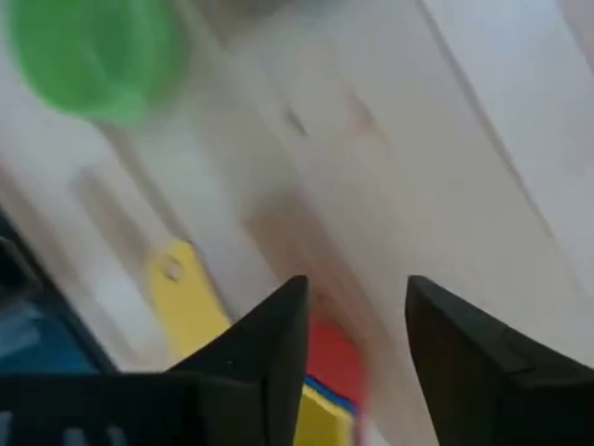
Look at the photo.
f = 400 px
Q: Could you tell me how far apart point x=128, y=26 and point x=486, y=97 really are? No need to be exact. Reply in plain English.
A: I'd say 17 cm.
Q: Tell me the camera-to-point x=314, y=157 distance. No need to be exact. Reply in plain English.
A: It's 20 cm away.
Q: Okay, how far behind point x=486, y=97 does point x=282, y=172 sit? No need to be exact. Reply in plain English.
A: Around 4 cm, I think.
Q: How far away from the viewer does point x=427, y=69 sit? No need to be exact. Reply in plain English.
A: It's roughly 18 cm from the lens.
